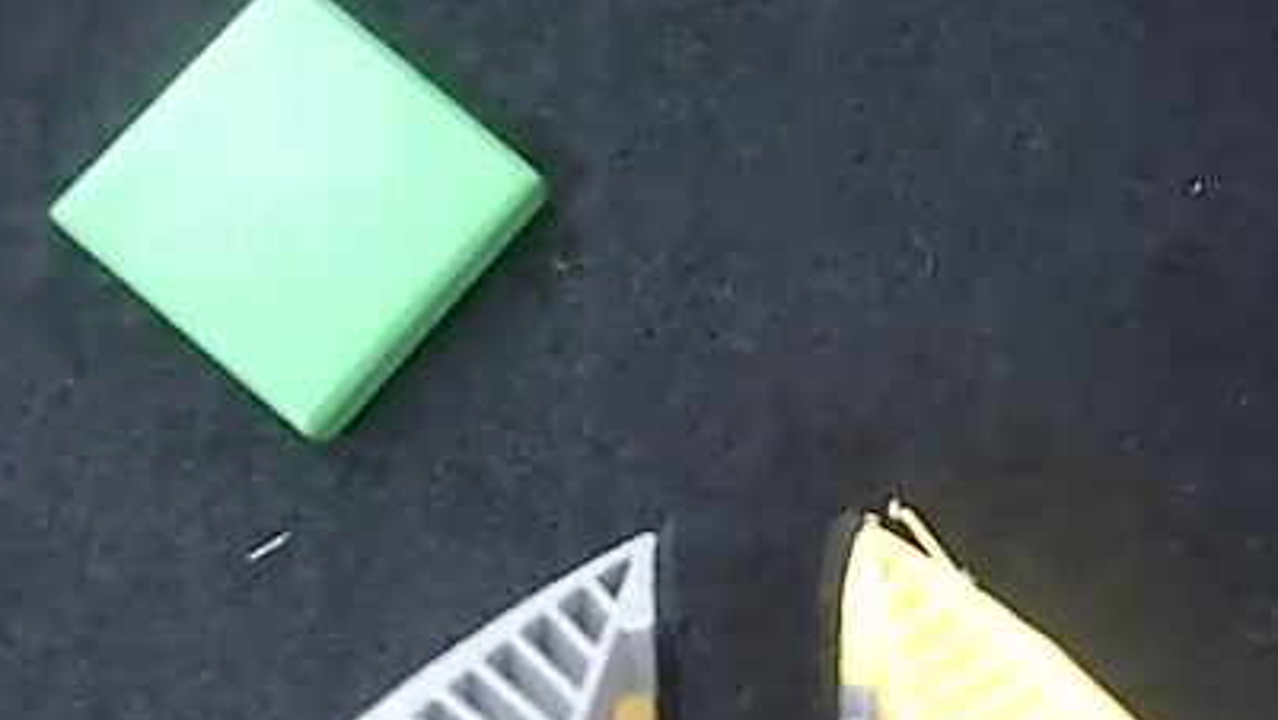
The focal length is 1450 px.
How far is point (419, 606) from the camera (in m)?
0.143
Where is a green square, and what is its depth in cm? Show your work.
Position in the image: (297, 199)
Edges: (167, 86), (440, 321)
Size in the image = √((440 - 167)² + (321 - 86)²) = 360 px
Actual size ≈ 3.5 cm
Depth = focal length · actual size / size in the image = 1450 · 3.5 / 360 = 14.1 cm
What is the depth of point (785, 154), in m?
0.151
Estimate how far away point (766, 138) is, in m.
0.151
